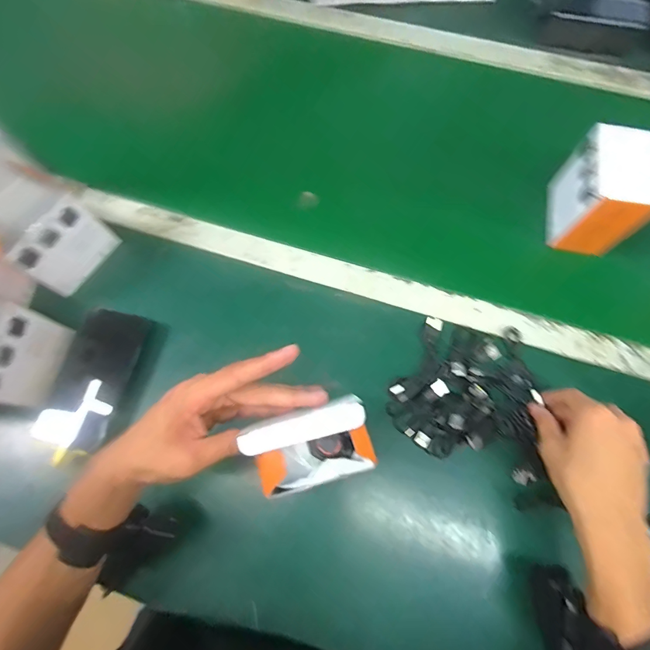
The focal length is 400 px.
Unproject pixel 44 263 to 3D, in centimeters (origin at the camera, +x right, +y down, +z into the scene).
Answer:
(-31.4, -6.8, 44.8)

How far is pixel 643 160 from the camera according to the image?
1.415ft

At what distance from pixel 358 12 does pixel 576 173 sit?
45.7 cm

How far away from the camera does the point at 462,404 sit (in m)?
0.45

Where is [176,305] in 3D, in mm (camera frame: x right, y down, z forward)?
(-186, -25, 501)

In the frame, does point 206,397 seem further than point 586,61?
No

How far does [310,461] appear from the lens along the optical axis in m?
0.35

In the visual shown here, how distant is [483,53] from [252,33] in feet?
1.22

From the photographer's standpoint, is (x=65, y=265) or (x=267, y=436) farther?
(x=65, y=265)

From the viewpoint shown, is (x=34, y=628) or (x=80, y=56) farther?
(x=80, y=56)

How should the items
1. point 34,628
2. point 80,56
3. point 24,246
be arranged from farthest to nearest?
point 80,56
point 24,246
point 34,628

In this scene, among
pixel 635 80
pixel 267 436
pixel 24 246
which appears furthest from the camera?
pixel 635 80

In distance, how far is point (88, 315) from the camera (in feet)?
1.58

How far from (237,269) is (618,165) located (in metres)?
0.45

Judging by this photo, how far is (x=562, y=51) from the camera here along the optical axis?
0.62m

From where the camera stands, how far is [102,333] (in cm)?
50.5

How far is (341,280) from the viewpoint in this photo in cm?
50.3

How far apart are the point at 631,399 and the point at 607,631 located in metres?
0.29

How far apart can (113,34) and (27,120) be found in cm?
22.4

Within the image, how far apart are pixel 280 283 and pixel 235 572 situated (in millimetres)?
325

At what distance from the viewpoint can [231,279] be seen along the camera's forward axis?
0.51m

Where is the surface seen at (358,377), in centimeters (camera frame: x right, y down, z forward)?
(4.0, 6.2, 47.1)

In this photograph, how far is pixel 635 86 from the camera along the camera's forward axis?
0.58 metres
